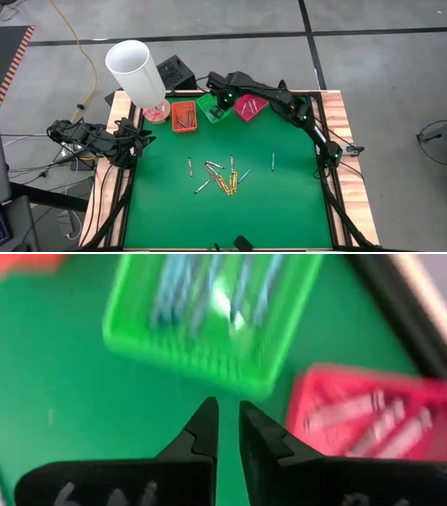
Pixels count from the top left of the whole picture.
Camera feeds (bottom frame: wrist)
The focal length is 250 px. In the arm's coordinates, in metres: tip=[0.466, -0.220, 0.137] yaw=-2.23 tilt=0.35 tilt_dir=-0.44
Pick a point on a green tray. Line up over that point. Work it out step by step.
Green tray: at (218, 300)
Where the gripper would land: (226, 388)
Error right in the image ≈ -0.007 m
Error up in the image ≈ 0.071 m
Image right, in the arm's axes = (cos(yaw), sin(yaw)) = (cos(-2.23), sin(-2.23)) = (-0.612, -0.790)
Image up, in the arm's axes = (-sin(yaw), cos(yaw)) = (0.790, -0.612)
Move = error right × image right + error up × image up = -0.007 × (-0.612, -0.790) + 0.071 × (0.790, -0.612) = (0.060, -0.038) m
New position = tip + move = (0.466, -0.220) + (0.060, -0.038) = (0.526, -0.258) m
Distance to move = √(0.060² + (-0.038)²) = 0.071 m
Already lined up (within 0.02 m)? 0.071 ≥ 0.02, so no
